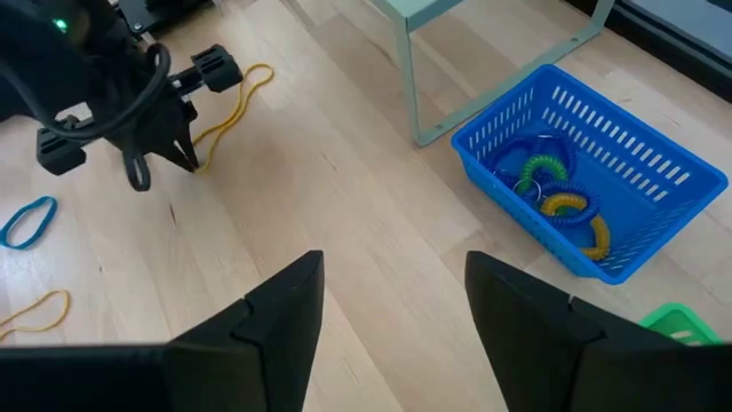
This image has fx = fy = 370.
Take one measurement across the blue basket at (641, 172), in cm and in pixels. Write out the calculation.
Real span ~ 15.5 cm
Edges: (504, 93), (667, 241)
Span in pixels = sqrt((667 - 504)**2 + (241 - 93)**2) = 220 px
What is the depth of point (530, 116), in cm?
33.7
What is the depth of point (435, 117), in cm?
37.6
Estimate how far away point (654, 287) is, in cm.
27.8
